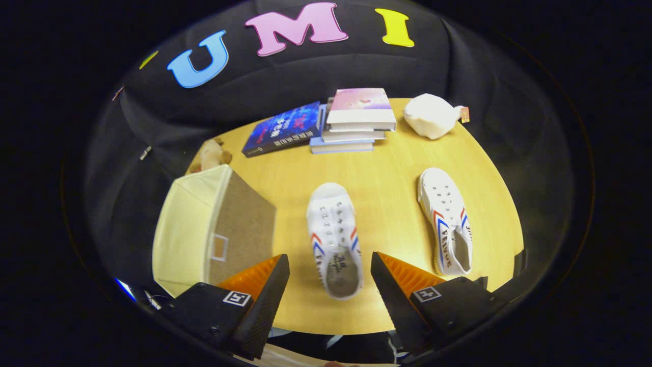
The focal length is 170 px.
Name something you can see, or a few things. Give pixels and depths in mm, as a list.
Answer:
- table (387, 168): 380 mm
- storage box (214, 230): 173 mm

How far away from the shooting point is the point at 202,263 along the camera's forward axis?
0.139 m

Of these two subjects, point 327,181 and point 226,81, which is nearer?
point 327,181

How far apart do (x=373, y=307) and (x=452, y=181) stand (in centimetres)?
31.8

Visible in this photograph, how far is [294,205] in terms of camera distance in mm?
366

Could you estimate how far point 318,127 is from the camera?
0.412m

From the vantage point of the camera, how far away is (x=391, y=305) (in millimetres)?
81

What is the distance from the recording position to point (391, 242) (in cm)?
27.5

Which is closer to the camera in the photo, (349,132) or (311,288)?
(311,288)

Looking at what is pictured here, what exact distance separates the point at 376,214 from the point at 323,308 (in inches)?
9.01

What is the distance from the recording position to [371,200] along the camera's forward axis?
0.338 m

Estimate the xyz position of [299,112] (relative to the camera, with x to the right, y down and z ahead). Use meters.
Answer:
(-0.100, -0.288, 0.484)

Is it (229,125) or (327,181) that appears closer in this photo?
(327,181)

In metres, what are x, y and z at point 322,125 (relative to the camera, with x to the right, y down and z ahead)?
(-0.021, -0.199, 0.419)

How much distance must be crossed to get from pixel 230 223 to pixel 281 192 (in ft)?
0.632

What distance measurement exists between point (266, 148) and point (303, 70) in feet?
1.394

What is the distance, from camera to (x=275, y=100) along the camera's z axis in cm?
61.6

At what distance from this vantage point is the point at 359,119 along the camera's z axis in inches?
13.85
